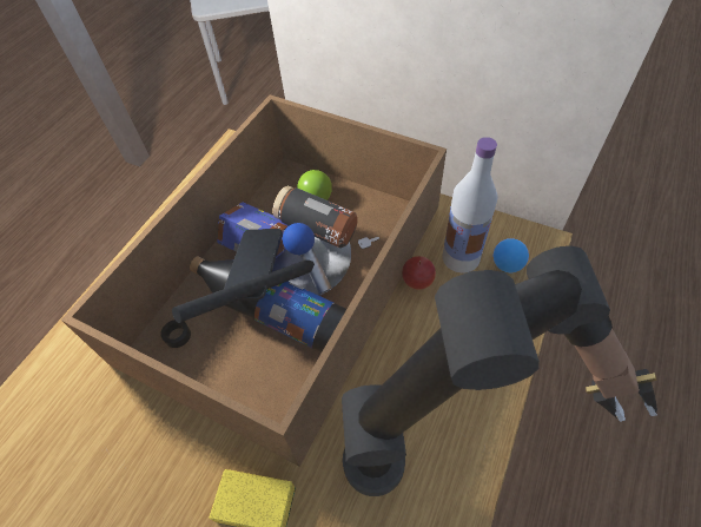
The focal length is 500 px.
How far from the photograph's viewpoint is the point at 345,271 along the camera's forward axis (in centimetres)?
98.7

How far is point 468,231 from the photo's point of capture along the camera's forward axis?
89.5cm

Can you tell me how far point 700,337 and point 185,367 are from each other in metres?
1.710

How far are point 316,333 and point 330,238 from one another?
18.8 centimetres

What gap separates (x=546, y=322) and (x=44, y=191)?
7.837 ft

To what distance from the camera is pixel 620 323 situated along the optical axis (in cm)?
176.5

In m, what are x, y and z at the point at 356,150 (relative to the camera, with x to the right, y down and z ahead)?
(0.012, -0.239, 1.066)

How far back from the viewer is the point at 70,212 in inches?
86.03

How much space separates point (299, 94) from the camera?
1.473m

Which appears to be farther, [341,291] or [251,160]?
[251,160]

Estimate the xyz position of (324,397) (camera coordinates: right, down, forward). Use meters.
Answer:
(-0.041, 0.211, 0.792)

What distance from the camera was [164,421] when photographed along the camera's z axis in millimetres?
858

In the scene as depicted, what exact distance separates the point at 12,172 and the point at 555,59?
2358mm

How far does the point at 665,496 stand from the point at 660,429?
199mm

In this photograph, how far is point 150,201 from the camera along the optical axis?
2204mm

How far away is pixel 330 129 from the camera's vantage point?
1.054 m

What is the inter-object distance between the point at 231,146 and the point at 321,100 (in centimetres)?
53.2

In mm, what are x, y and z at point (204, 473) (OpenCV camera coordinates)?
(-232, 333, 807)

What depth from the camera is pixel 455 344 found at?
41.8cm

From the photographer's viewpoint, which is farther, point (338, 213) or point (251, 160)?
point (251, 160)
